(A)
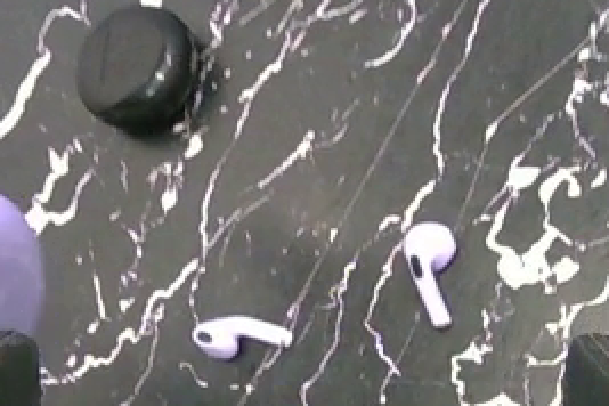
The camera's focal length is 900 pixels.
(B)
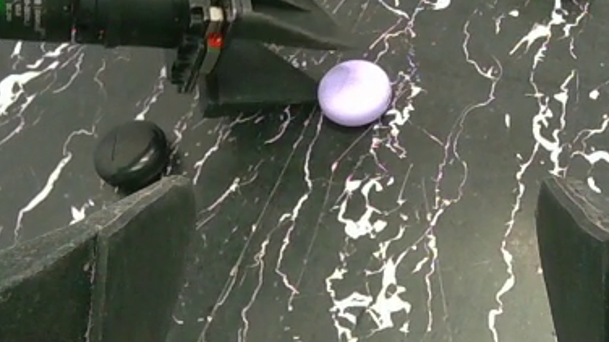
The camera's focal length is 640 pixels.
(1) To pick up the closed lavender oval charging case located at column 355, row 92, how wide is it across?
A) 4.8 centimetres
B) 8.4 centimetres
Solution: A) 4.8 centimetres
